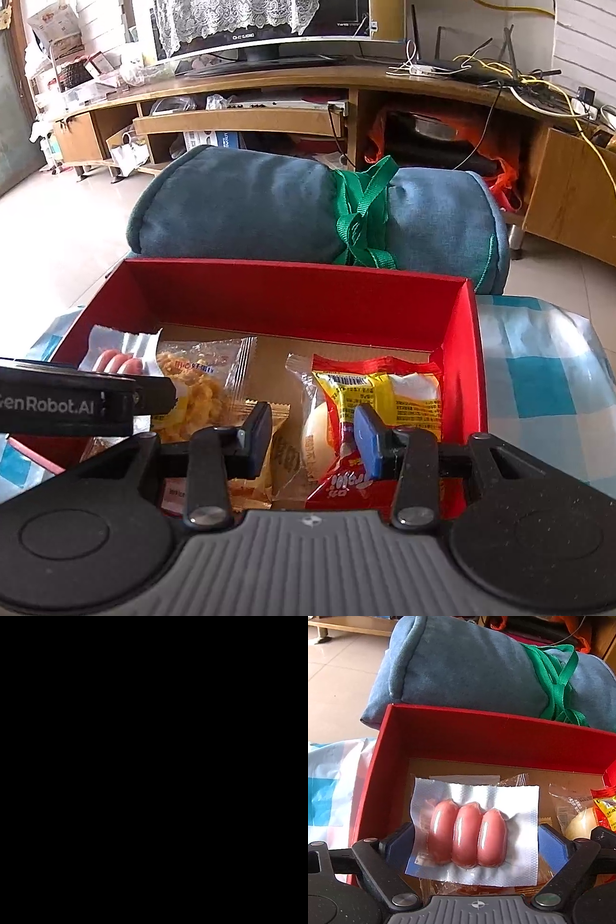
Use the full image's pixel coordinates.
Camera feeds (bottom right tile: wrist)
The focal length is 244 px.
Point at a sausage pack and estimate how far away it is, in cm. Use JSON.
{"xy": [469, 835], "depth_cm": 14.0}
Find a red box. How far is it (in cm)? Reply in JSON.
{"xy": [504, 738], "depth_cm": 24.4}
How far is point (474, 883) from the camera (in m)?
0.139
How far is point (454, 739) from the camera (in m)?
0.245
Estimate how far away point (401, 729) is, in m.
0.229
